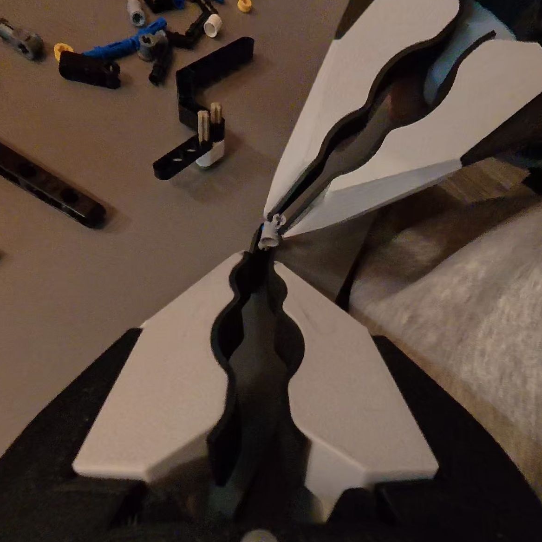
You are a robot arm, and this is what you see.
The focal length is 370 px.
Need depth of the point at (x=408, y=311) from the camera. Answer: 15.9 cm
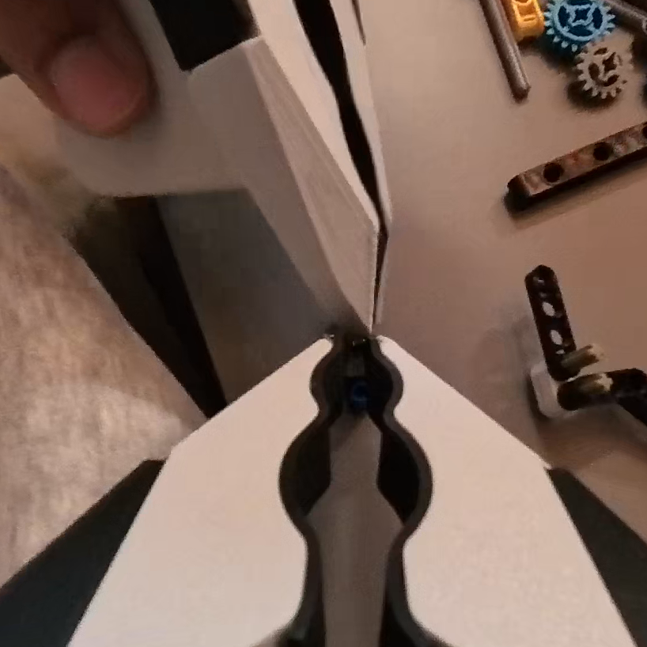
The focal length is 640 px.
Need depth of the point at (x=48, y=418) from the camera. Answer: 14.6 cm
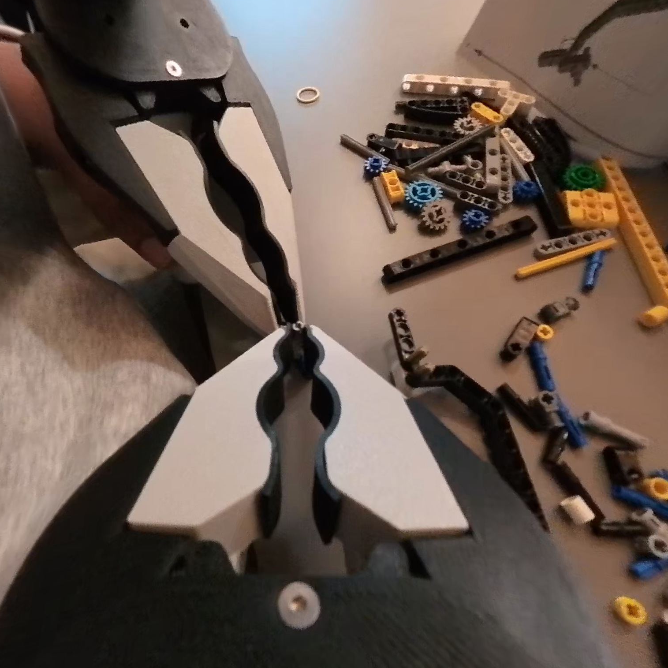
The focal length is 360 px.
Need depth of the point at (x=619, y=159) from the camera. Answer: 22.8 cm
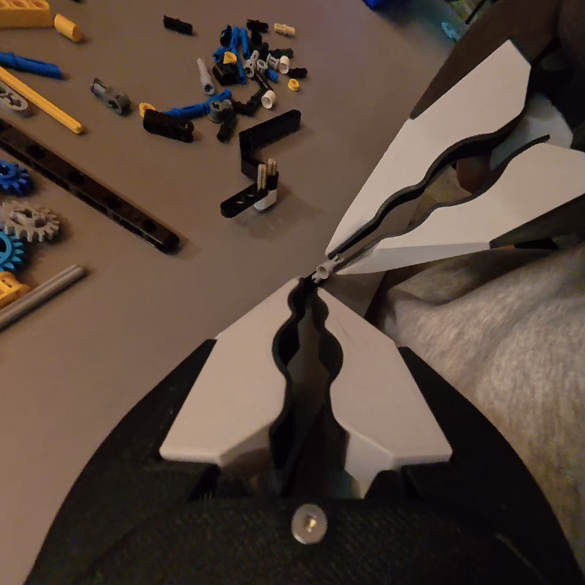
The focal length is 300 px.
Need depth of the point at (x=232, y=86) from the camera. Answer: 20.7 cm
